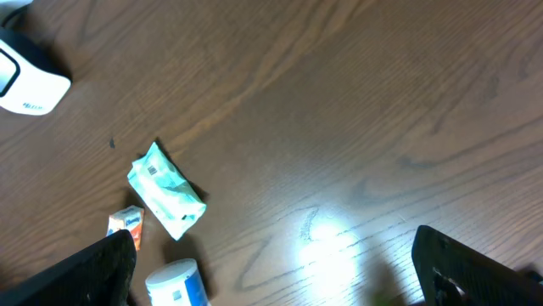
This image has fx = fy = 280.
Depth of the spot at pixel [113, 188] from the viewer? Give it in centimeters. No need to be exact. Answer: 46 cm.
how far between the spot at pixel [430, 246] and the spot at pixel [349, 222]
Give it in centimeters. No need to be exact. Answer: 31 cm.
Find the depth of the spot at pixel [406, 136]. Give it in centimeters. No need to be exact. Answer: 35 cm.
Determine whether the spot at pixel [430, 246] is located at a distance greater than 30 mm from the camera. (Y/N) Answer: Y.
